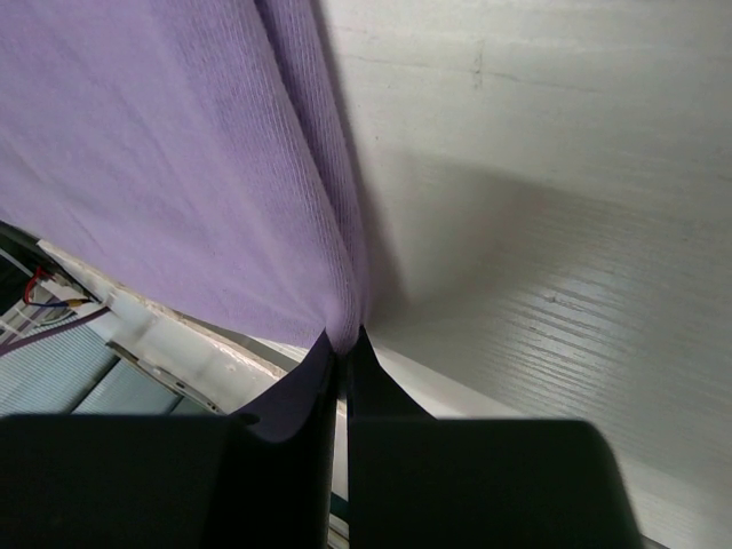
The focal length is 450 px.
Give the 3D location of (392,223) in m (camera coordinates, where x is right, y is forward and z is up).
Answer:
(0.006, 0.096, 0.012)

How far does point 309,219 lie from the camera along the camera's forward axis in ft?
0.330

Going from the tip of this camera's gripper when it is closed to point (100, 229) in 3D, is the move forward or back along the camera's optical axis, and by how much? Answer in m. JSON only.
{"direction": "forward", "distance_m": 0.060}

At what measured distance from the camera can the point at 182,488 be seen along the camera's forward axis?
0.098 ft

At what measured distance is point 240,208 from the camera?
0.117 metres

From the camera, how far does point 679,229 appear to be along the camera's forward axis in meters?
0.063

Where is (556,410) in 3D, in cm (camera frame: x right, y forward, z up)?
(5.3, 12.3, -3.6)

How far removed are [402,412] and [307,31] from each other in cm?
6.5

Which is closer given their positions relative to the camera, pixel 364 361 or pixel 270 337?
pixel 364 361

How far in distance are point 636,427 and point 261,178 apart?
0.107 metres

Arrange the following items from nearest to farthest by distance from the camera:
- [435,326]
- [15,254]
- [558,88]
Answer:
[558,88]
[435,326]
[15,254]

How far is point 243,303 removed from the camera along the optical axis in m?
0.171

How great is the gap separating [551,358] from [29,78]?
0.166 metres

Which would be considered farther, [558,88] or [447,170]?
[447,170]

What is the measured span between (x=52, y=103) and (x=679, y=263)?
0.548 ft

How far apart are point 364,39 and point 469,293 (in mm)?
59

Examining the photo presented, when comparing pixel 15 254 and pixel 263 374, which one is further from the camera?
pixel 15 254

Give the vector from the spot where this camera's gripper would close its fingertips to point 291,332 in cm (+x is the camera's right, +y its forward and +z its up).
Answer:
(-2.1, 1.3, -0.2)

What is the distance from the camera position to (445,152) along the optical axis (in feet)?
0.244

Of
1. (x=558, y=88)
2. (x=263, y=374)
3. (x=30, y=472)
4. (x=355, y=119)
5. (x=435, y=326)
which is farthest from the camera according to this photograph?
(x=263, y=374)

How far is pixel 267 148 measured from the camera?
3.61 inches

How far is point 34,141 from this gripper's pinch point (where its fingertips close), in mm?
140

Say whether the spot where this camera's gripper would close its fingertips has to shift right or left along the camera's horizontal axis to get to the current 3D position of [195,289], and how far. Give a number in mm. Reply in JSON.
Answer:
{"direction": "left", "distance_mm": 66}

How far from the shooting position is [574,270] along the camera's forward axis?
0.079m

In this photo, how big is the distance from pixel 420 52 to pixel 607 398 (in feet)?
0.292

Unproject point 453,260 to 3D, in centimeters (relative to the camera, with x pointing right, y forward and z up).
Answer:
(1.9, 9.6, 0.5)

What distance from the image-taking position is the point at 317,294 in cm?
12.3
